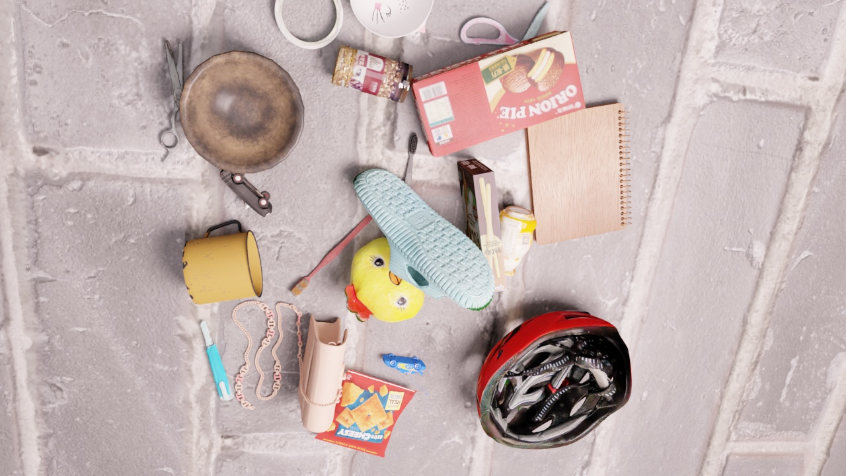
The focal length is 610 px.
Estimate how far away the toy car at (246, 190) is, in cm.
88.8
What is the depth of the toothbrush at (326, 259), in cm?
95.6
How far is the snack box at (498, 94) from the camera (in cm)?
88.2
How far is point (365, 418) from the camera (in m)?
1.024
